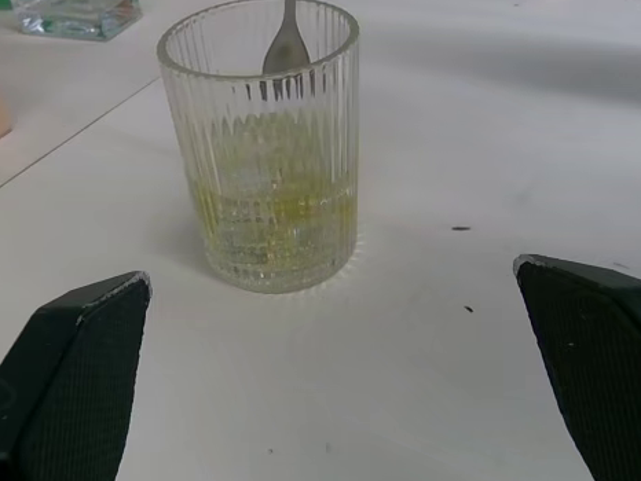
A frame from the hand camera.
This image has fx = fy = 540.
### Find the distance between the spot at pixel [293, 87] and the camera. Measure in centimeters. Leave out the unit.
17.4

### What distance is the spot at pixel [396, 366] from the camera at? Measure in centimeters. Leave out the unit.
19.1

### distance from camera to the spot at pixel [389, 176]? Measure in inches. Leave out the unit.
10.7

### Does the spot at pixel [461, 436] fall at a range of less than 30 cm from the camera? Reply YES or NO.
YES

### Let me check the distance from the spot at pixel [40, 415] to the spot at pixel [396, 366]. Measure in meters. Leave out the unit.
0.146

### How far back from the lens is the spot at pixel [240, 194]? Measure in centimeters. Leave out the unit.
19.5

